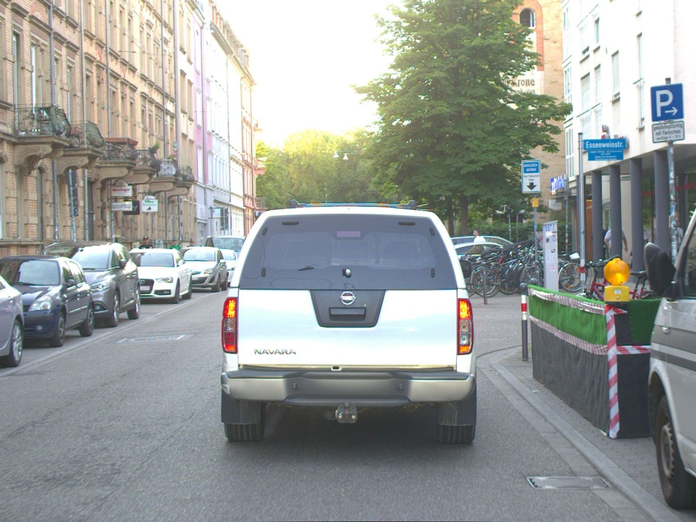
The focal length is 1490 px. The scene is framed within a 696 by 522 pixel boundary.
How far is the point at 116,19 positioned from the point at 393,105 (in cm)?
1401

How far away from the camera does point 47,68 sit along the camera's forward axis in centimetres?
4353

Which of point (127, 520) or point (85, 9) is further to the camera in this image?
point (85, 9)

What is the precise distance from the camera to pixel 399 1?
179ft

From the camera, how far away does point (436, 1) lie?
179ft

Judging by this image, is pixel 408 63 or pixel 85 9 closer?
pixel 85 9

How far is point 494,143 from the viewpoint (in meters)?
53.1

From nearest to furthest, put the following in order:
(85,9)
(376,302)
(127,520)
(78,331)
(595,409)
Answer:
(127,520), (376,302), (595,409), (78,331), (85,9)

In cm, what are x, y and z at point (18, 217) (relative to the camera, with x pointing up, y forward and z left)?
(115, 4018, 883)

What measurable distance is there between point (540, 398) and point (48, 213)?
101 feet

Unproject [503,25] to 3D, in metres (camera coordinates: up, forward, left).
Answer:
(8.45, 53.71, -5.60)

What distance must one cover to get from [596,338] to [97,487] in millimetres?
4952

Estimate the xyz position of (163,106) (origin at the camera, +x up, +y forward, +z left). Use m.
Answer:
(6.99, 68.25, 8.42)

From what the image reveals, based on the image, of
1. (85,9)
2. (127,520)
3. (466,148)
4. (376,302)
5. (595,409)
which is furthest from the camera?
(466,148)

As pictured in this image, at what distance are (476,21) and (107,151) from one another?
15.2 meters

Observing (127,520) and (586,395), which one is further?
(586,395)

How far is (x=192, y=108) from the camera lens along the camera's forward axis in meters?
78.3

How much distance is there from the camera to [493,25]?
55230 millimetres

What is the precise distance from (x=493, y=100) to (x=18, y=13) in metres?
21.5

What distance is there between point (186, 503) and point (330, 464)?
1777mm

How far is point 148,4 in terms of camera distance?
2538 inches

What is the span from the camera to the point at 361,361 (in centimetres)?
992

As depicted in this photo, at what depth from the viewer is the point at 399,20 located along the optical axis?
54.6m
